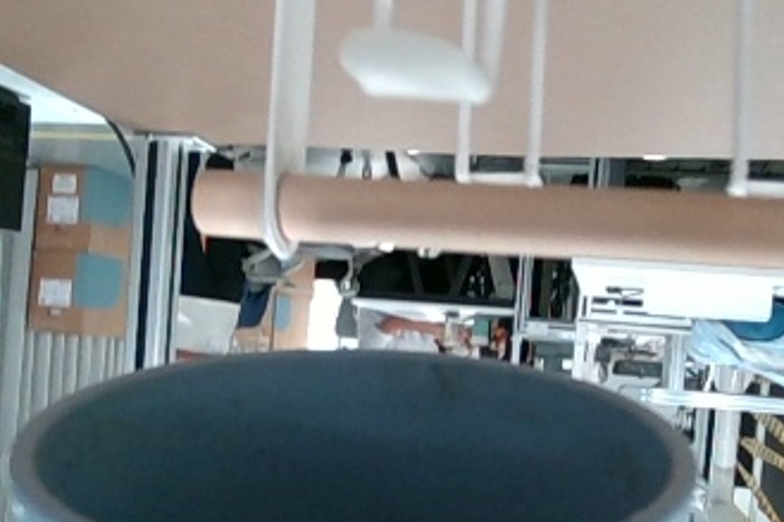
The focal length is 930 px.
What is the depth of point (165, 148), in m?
0.917
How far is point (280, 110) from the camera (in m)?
0.186
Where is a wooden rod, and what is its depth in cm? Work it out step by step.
Pixel: (682, 237)
Edge pixels: (729, 267), (732, 198)
Span in the image = √((732 - 729)² + (267 - 198)²) = 69 px
Physical span ≈ 1.3 cm
Depth = focal length × physical span / span in the image = 930 × 1.3 / 69 = 17.5 cm
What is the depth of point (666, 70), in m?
0.598
